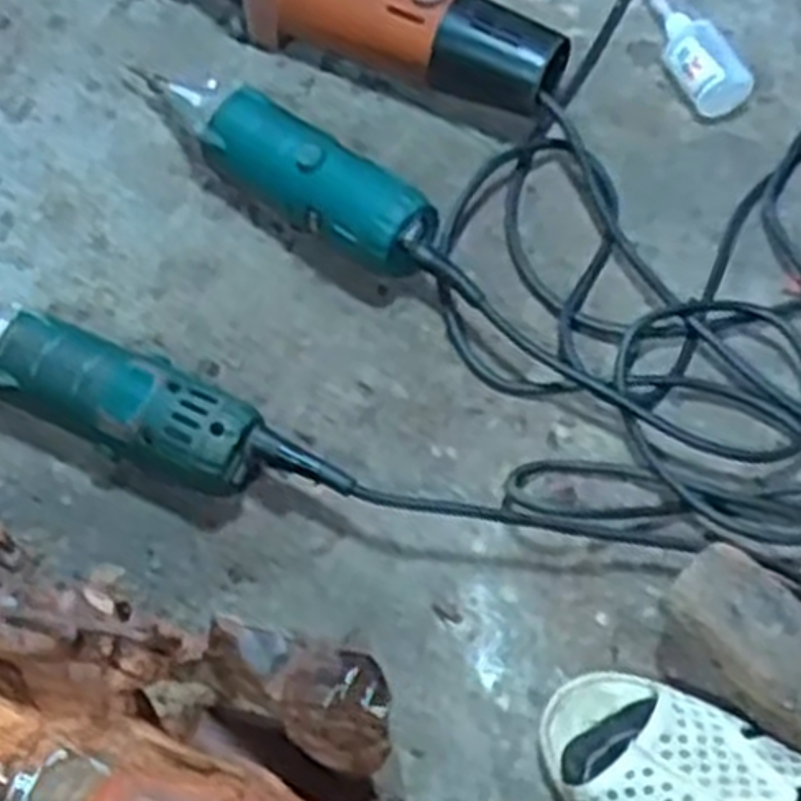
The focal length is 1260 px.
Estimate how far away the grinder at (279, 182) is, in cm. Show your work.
Endpoints: (148, 78), (420, 245)
Physical size ≈ 18.6 cm
Size in pixels = √((420 − 148)² + (245 − 78)²) = 319 px
Distance = focal length × physical size / size in pixels = 1260 × 18.6 / 319 = 73.5 cm
